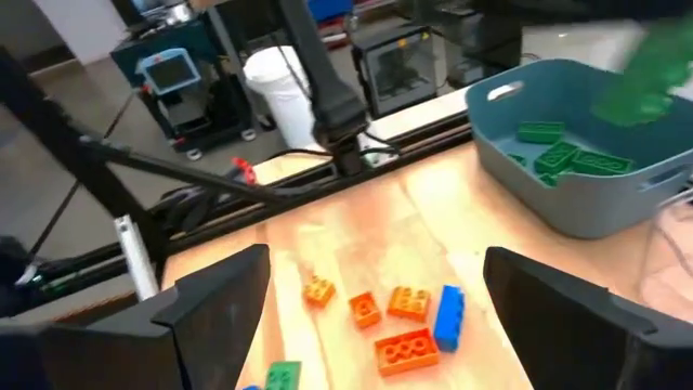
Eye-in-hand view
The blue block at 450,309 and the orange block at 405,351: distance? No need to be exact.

7 cm.

